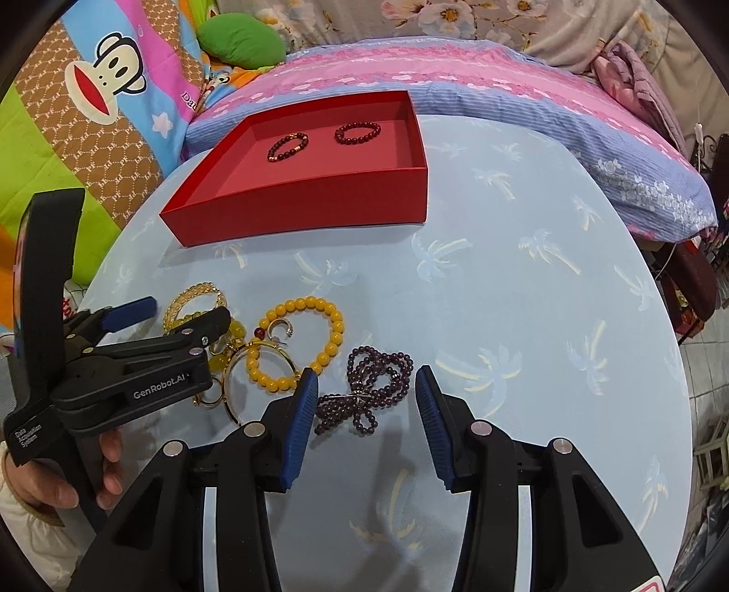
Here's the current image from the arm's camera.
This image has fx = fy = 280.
[INFO] depth excess of the spot at (308, 91) over the spot at (319, 216): 176 millimeters
[INFO] nearer to lens (the spot at (510, 519) / the spot at (534, 94)): the spot at (510, 519)
[INFO] deeper object, the spot at (469, 359) vs the spot at (309, 406): the spot at (469, 359)
